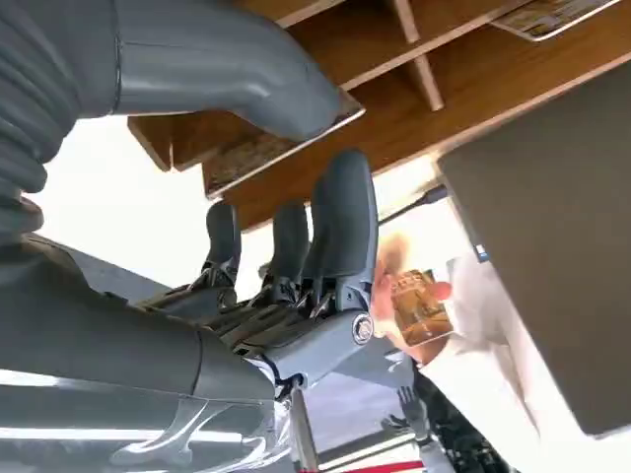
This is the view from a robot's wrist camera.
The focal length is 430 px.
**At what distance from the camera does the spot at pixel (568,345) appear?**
That's 224 mm.

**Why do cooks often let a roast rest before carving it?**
Resting helps the meat keep more of its juices when it is cut.

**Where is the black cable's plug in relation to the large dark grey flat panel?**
The plug is right next to the left edge of the panel.

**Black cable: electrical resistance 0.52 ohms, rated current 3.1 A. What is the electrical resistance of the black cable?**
0.52 ohms

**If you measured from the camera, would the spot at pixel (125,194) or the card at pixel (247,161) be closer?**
Closer: the card at pixel (247,161)

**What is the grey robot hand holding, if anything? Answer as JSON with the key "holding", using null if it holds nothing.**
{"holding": null}

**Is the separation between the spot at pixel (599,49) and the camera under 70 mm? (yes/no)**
No

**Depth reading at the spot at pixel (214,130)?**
Its depth is about 163 mm.

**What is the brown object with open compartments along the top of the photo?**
A wooden shelf

